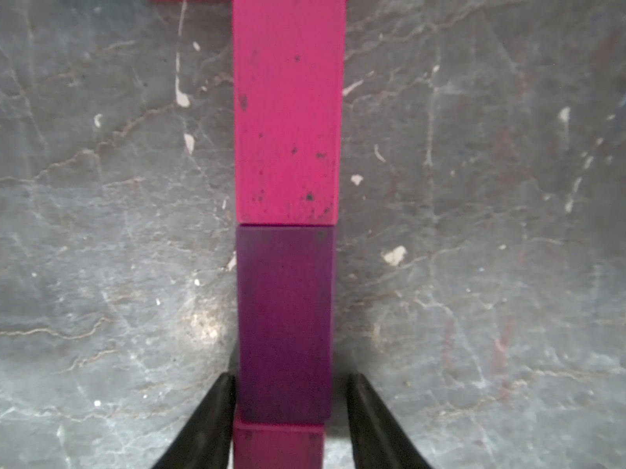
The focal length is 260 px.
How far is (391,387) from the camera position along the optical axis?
0.099 meters

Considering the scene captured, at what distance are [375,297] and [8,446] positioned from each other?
155 millimetres

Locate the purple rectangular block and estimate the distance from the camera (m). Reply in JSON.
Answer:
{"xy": [284, 324], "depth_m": 0.077}

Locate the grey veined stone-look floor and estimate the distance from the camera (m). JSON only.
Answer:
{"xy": [74, 243], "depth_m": 0.085}

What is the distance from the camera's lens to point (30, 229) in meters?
0.083

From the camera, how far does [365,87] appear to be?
3.20 inches

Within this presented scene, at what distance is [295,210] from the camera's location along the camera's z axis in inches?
2.83

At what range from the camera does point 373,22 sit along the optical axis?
79 millimetres

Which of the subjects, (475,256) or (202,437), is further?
(475,256)

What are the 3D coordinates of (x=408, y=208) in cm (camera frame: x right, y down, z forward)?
(3.1, -0.8, 8.8)

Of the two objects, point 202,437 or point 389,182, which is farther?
point 389,182

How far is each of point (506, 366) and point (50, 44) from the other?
0.180m

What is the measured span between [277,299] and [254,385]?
1.09 inches

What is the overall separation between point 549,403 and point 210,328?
0.414ft

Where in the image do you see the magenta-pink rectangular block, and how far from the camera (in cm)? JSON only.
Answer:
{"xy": [286, 113], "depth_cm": 6.8}

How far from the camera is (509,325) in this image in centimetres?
9.7

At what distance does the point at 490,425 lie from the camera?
10.3 centimetres

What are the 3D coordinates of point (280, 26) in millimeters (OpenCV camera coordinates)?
(-8, -48, 65)

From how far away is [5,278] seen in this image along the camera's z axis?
8.5 centimetres
